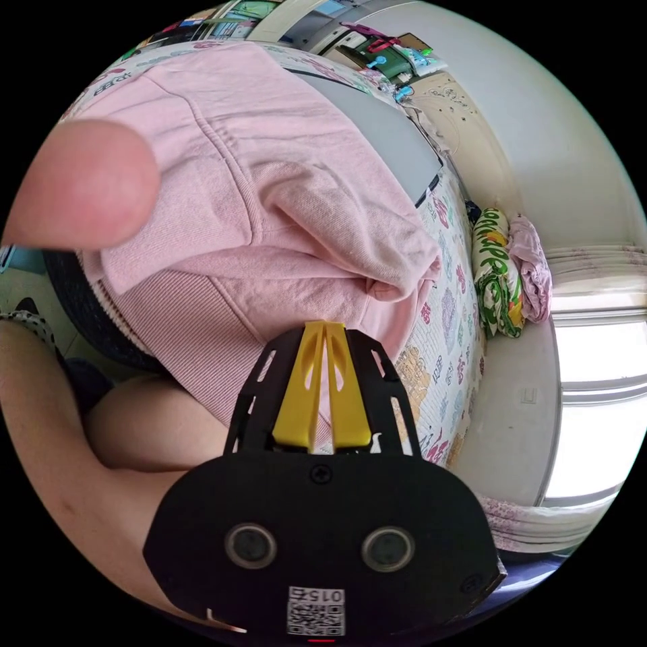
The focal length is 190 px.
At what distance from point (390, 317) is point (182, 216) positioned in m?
0.275

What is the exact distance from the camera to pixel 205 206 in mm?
99

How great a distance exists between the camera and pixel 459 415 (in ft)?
2.106

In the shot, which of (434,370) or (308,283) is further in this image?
(434,370)

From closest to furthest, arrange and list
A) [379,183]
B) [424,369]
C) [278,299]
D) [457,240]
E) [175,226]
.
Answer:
[175,226]
[278,299]
[379,183]
[424,369]
[457,240]

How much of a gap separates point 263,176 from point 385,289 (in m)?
0.155

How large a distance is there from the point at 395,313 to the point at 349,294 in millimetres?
114

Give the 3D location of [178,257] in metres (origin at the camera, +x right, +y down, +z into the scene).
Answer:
(-0.095, -0.047, 0.097)

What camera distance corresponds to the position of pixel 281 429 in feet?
0.203

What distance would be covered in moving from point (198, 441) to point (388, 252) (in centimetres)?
24.0

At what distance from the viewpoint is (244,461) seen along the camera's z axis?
0.046 metres

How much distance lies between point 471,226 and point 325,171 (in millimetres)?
1764

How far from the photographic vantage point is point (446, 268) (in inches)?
20.60

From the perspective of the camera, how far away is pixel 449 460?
1.955 ft

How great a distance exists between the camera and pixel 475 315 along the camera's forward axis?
0.874m

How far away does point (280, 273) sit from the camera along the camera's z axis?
15.9 centimetres

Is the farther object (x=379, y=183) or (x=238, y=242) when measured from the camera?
(x=379, y=183)

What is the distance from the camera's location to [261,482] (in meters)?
0.041

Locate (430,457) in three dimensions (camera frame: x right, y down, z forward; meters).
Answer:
(0.332, 0.397, 0.448)

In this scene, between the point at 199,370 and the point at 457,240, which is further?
the point at 457,240

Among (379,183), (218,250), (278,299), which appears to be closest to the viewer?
(218,250)

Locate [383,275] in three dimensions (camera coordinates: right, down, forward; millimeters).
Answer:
(46, -42, 139)

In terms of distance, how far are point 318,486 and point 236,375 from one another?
130mm
